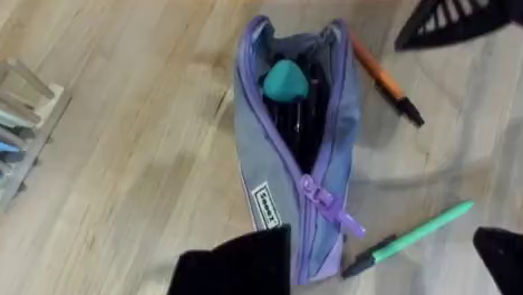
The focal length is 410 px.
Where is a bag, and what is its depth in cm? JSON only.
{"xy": [297, 196], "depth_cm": 30.3}
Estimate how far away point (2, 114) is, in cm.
30.0
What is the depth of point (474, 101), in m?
0.422
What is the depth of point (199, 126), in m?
0.392
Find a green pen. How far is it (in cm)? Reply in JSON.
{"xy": [393, 245], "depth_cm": 37.1}
